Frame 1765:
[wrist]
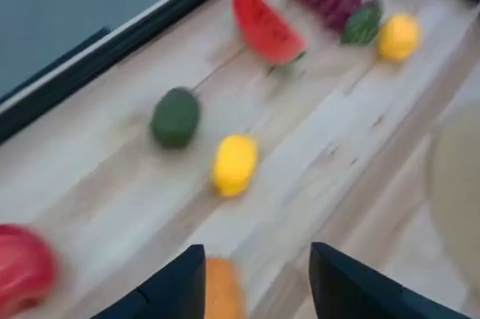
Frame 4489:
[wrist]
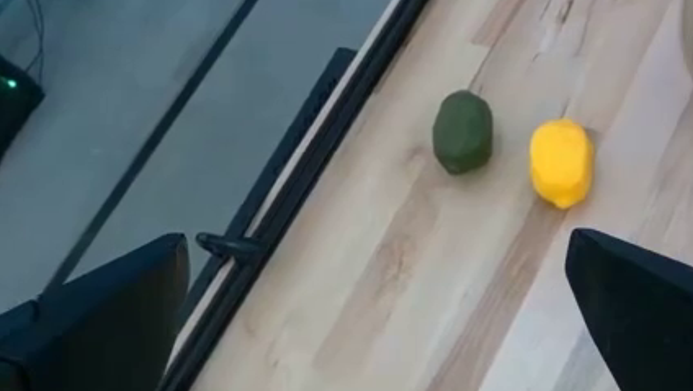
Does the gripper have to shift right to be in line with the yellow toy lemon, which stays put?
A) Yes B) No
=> A
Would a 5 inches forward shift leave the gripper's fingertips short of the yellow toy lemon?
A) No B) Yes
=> B
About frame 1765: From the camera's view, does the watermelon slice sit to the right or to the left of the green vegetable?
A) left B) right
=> B
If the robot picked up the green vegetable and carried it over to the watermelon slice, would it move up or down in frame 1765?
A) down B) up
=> B
